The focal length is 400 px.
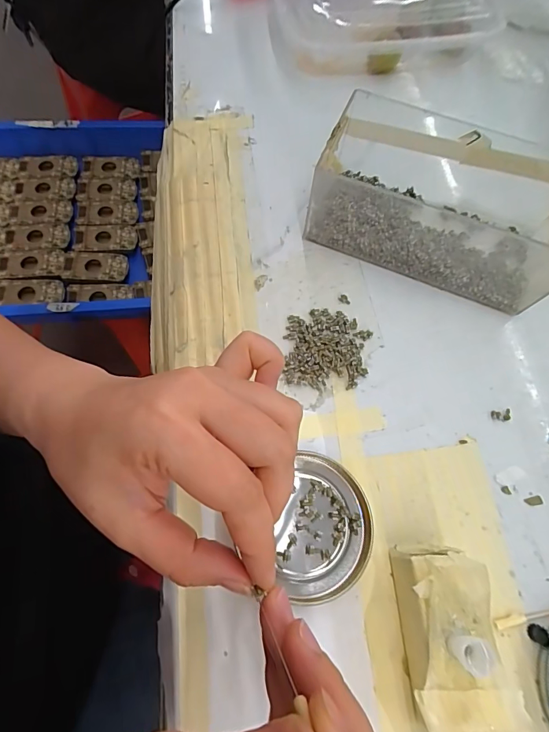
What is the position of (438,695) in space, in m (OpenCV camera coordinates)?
(0.074, 0.149, 0.195)

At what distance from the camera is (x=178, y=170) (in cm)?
33.6

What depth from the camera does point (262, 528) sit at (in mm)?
146

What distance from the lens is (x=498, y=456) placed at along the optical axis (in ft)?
0.89

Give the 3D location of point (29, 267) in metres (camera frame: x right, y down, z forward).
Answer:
(-0.383, -0.154, 0.591)

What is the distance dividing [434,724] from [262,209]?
33.0cm

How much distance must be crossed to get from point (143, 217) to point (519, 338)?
572 mm

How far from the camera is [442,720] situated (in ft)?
0.62

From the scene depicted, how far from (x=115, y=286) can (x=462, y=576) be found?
1.831 feet

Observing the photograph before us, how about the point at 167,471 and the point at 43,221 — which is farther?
the point at 43,221

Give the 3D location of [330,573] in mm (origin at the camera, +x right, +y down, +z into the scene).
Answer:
(31, 118, 237)

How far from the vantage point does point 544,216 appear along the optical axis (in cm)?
31.7

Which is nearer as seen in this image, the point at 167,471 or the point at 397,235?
the point at 167,471

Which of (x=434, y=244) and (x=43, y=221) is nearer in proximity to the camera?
(x=434, y=244)

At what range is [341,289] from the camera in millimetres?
306

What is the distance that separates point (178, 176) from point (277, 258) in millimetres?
117

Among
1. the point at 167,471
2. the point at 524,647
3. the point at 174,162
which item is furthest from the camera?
the point at 174,162

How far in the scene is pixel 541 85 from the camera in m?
0.42

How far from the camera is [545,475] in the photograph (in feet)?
0.89

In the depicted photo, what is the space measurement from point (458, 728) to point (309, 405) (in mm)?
167

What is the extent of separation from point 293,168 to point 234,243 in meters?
0.10

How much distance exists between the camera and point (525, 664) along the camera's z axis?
0.23m

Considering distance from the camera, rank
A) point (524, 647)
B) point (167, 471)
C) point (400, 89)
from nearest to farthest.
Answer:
point (167, 471), point (524, 647), point (400, 89)
